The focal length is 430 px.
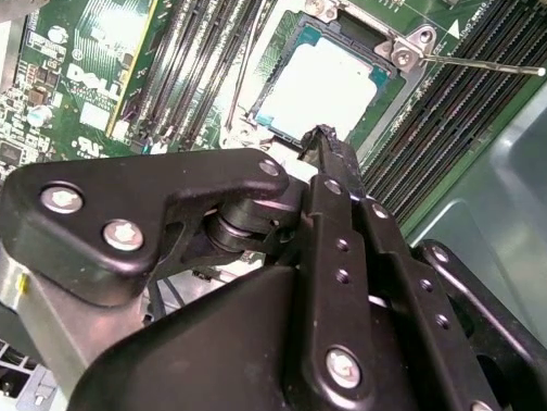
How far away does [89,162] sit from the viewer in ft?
0.28

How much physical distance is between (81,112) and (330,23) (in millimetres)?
135

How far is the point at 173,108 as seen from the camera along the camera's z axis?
216mm

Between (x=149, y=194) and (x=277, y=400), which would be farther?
(x=149, y=194)

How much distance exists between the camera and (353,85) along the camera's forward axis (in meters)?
0.20

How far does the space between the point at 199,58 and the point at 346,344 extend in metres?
0.17

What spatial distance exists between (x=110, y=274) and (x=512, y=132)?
0.688ft

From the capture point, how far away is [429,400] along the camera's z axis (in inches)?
2.84

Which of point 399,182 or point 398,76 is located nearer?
point 398,76

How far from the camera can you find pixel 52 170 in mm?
78

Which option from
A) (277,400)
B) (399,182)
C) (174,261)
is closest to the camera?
(277,400)

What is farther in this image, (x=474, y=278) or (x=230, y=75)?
(x=230, y=75)

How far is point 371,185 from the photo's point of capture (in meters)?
0.24

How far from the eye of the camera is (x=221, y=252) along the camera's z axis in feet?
0.38

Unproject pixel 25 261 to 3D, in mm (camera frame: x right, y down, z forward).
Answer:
(-40, 9, 72)

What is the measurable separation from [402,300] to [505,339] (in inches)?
1.22

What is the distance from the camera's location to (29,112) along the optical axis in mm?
223

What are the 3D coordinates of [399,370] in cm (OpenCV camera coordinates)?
(2.3, 3.0, 7.9)

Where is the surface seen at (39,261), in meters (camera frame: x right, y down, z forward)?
(-0.038, 0.009, 0.071)

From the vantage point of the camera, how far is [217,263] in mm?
115

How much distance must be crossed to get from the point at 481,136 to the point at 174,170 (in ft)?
0.58

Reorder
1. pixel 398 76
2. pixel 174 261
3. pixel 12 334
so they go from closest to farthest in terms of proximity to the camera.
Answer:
pixel 12 334 → pixel 174 261 → pixel 398 76

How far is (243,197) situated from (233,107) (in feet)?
0.39
